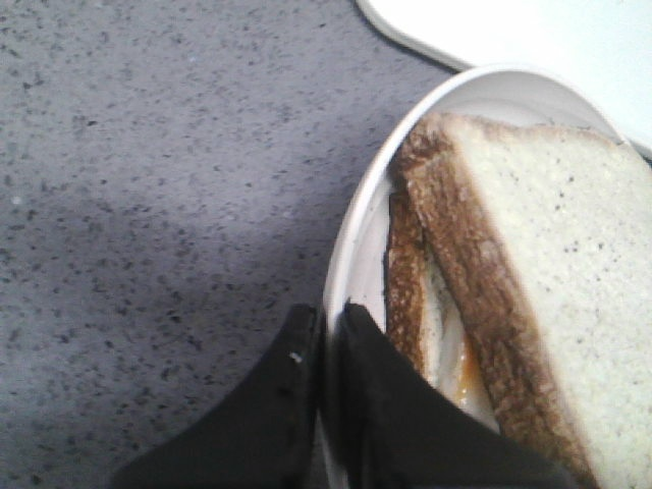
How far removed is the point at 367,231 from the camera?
0.483 feet

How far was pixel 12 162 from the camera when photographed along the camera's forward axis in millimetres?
161

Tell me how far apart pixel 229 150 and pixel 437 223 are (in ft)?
0.302

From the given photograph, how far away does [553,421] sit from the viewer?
0.118m

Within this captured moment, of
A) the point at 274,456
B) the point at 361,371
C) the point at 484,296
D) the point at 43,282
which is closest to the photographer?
the point at 274,456

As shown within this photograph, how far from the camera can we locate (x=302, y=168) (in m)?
0.205

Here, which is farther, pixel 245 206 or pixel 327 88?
pixel 327 88

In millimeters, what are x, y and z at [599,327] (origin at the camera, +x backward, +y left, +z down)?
(-139, -75, 29)

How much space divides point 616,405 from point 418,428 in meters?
0.089

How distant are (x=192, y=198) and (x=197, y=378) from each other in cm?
6.3

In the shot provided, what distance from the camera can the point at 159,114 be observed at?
18.6 cm

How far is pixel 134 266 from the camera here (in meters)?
0.169

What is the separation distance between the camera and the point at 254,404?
0.076 metres

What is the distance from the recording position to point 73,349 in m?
0.156

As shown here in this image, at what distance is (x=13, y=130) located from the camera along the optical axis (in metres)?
0.163

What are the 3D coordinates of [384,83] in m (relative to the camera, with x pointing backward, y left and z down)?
(-0.238, -0.027, -0.066)

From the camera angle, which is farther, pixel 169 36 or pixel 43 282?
pixel 169 36

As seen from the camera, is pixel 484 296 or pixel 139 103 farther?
pixel 139 103

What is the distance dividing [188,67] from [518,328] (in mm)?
151

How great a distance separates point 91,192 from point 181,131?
0.039m

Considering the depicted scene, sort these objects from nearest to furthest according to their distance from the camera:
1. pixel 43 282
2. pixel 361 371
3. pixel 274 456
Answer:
pixel 274 456, pixel 361 371, pixel 43 282

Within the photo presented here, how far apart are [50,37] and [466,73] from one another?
0.142 meters

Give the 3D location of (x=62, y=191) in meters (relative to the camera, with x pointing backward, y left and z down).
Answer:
(-0.165, 0.087, -0.010)
